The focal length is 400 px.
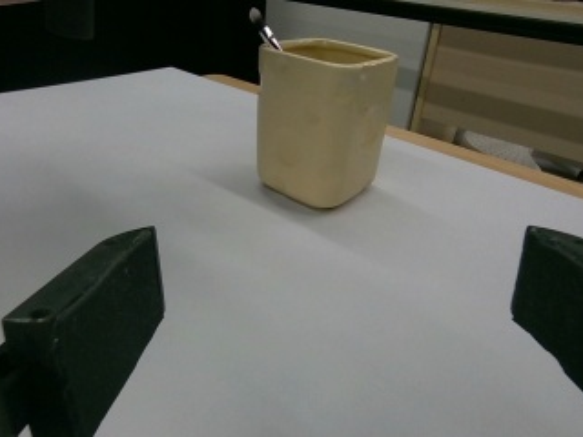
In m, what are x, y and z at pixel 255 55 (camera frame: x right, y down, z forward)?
(-0.143, -0.664, 1.614)

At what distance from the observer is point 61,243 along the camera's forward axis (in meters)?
0.256

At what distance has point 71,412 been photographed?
62 mm

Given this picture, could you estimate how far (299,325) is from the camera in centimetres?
20.9

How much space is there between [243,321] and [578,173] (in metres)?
2.187

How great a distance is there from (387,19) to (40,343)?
5.116 feet

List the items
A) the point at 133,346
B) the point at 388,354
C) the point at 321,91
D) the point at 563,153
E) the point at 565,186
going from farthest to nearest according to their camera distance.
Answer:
the point at 563,153 → the point at 565,186 → the point at 321,91 → the point at 388,354 → the point at 133,346

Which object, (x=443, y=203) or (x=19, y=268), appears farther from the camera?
(x=443, y=203)

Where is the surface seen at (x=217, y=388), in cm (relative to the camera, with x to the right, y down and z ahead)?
(-3.2, 7.5, 17.6)

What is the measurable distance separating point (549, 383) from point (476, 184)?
0.215m

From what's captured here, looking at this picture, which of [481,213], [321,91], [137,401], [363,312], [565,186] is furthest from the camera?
[565,186]

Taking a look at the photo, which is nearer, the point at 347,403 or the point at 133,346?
the point at 133,346

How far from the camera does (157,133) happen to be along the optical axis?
416mm

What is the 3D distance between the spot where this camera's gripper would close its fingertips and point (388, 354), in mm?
111

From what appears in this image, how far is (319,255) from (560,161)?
82.40 inches

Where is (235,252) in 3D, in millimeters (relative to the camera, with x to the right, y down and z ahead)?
(-36, 22, 259)

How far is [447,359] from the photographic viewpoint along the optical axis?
19.5 cm

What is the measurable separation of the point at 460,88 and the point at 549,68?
10.82 inches

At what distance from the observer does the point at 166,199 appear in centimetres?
30.9

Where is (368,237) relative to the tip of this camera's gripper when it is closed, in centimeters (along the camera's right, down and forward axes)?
(4.3, 0.7, 16.8)

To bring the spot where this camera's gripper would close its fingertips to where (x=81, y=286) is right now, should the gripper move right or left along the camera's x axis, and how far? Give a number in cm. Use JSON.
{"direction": "left", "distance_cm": 4.8}

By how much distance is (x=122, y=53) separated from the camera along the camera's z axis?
1161 millimetres

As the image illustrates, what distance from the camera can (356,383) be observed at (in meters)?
0.182

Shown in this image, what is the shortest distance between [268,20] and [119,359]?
72.41 inches

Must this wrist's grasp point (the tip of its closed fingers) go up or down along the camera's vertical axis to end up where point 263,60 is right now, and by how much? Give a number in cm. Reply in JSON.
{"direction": "up", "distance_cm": 11.6}

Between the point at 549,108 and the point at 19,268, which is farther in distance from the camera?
the point at 549,108

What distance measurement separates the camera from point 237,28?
4.856 feet
